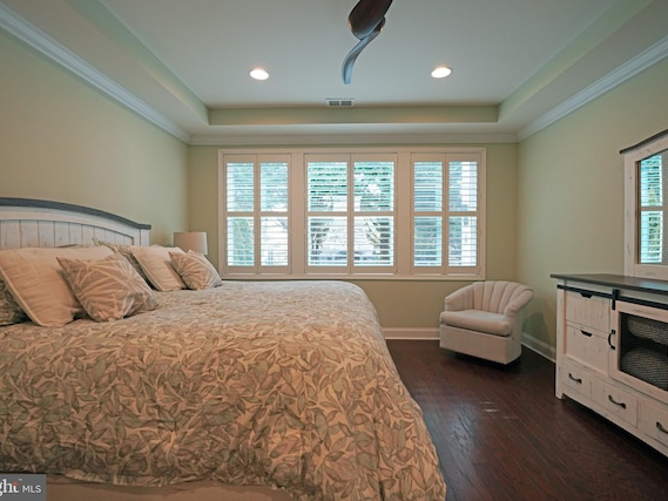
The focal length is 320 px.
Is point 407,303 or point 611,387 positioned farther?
point 407,303

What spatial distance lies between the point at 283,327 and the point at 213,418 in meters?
0.41

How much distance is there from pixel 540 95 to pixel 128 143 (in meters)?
3.89

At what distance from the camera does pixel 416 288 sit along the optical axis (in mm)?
4099

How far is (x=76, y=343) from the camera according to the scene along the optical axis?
1298mm

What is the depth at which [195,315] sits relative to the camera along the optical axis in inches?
63.6

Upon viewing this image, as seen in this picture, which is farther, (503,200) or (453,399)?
(503,200)

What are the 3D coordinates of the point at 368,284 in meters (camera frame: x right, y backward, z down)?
(0.45, -4.13, 0.44)

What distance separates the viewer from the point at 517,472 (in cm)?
168

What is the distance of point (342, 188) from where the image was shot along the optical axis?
13.6ft

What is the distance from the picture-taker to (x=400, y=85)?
314cm

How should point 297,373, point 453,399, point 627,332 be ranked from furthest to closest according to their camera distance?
point 453,399 > point 627,332 > point 297,373

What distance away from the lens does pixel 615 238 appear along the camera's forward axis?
256cm

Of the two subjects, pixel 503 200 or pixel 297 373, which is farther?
pixel 503 200

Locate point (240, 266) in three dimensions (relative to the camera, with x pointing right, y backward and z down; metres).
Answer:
(-1.24, -4.22, 0.22)

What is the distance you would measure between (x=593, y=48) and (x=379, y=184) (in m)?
2.34

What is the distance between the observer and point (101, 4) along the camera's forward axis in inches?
81.9

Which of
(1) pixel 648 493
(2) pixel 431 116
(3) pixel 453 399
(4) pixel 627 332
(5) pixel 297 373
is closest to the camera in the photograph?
(5) pixel 297 373

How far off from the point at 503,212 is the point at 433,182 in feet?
3.18

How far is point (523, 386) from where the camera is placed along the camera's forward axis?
269 cm

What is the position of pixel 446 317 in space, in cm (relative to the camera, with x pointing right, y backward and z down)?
(121, -338, 72)

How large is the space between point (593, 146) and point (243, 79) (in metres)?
3.28

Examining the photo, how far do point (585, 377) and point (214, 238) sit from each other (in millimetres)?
4061
